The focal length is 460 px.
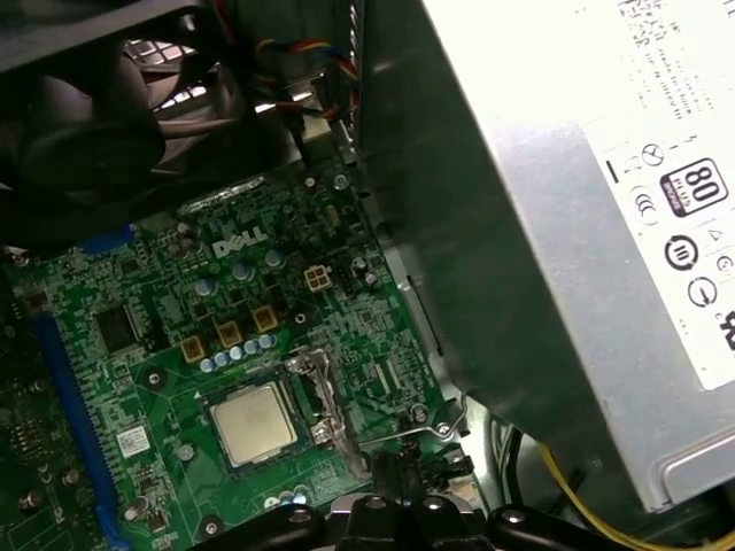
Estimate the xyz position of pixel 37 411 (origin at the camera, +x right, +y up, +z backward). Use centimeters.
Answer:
(-13.6, -5.4, -18.6)

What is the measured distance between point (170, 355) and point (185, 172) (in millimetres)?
95

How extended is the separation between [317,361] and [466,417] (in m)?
0.081

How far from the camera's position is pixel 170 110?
169mm

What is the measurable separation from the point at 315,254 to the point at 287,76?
81 millimetres

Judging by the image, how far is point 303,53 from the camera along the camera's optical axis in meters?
0.175

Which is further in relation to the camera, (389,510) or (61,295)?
(61,295)

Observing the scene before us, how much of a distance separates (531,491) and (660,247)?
0.606 ft

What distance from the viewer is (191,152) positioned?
16.2 centimetres

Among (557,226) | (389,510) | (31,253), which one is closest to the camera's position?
(557,226)

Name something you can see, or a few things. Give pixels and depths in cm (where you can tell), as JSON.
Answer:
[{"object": "fan", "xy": [92, 115], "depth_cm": 11.3}, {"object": "grey power-supply box", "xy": [574, 230], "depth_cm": 8.5}, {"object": "wire lever", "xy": [408, 433]}]

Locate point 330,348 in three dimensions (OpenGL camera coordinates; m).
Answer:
(-0.017, -0.032, -0.222)

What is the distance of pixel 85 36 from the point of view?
0.084 meters

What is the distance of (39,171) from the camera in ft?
0.393

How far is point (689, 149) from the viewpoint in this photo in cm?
8.7

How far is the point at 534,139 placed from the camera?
0.086 meters

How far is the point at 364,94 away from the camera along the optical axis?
0.547 feet

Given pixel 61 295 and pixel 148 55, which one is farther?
pixel 61 295
